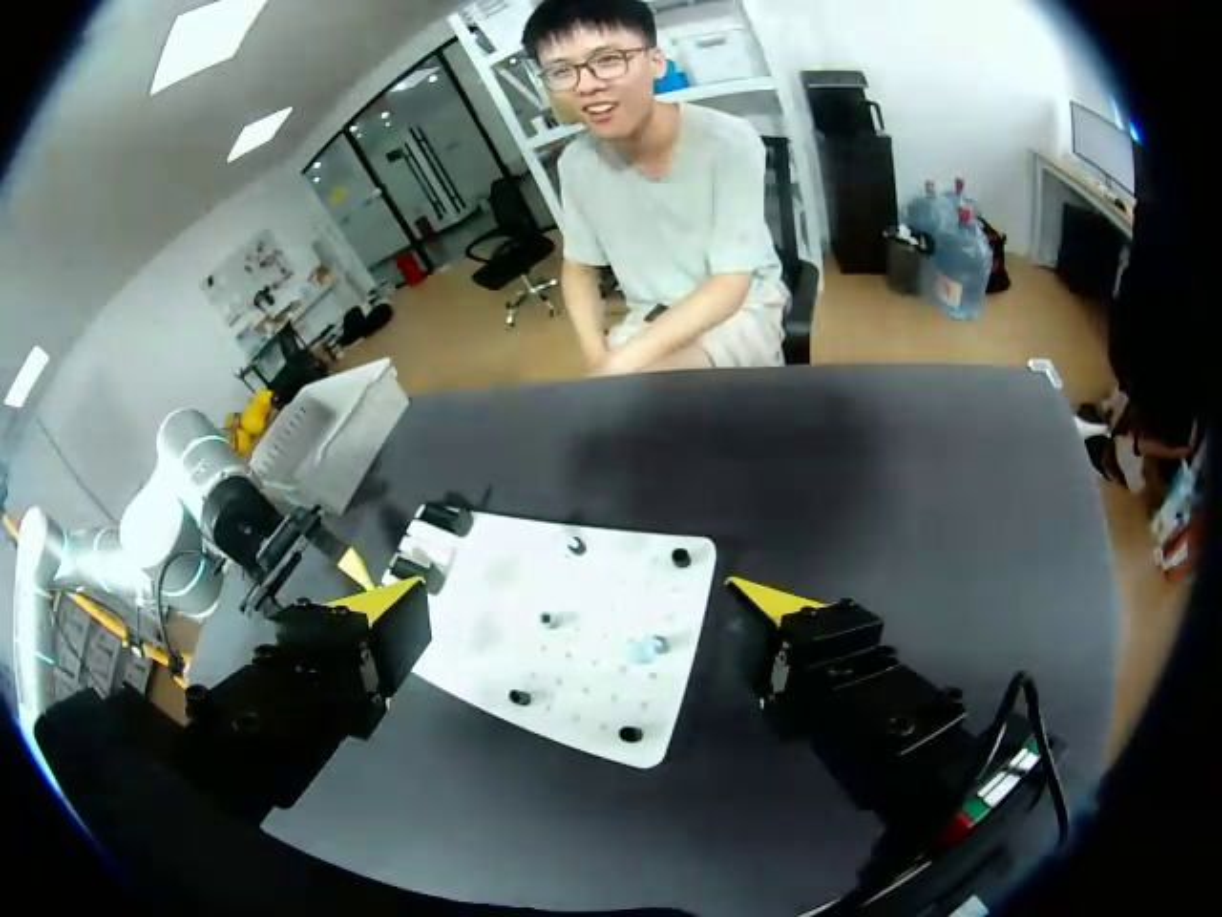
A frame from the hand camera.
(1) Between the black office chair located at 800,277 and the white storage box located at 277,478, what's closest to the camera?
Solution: white storage box
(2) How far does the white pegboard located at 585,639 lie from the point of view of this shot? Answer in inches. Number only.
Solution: 9.9
